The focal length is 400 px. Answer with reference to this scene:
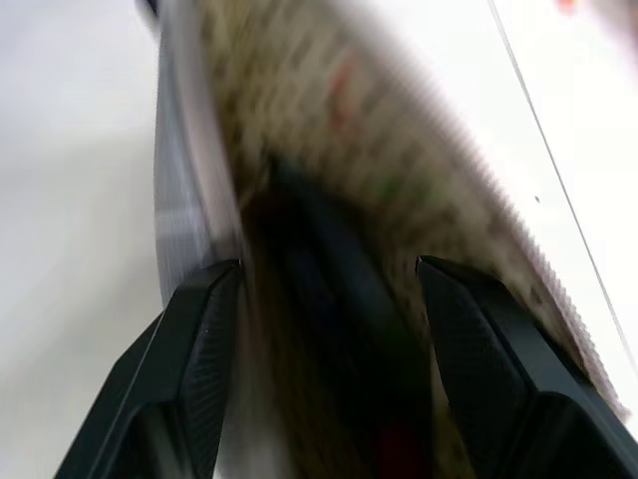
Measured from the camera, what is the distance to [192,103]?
0.303 ft

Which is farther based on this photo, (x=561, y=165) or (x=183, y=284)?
(x=561, y=165)

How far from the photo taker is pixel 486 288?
0.07 meters

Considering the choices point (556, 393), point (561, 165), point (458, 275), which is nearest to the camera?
point (556, 393)

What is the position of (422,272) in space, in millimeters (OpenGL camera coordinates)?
(28, -9, -101)

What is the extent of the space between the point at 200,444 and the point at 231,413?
0.02 m

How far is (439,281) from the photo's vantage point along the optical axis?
0.283ft

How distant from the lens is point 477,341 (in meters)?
0.07

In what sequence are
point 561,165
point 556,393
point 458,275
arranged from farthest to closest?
1. point 561,165
2. point 458,275
3. point 556,393

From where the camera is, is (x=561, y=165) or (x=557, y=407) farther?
(x=561, y=165)

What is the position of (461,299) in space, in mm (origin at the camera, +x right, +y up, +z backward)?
(28, -12, -75)

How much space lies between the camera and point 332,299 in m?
0.13

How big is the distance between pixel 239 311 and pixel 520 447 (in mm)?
62

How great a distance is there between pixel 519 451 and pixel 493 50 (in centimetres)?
31.4

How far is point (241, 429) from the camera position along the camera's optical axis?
0.08 meters

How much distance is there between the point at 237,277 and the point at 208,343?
0.02 m

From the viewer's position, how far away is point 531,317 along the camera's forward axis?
0.235ft

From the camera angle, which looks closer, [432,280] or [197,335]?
[197,335]

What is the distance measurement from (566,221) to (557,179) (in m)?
0.03

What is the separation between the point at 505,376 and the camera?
0.06m

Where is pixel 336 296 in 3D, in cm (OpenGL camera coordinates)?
(0.7, -1.9, -13.0)

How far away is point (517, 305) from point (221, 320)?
5.6cm

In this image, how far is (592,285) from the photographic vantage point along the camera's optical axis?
0.815ft
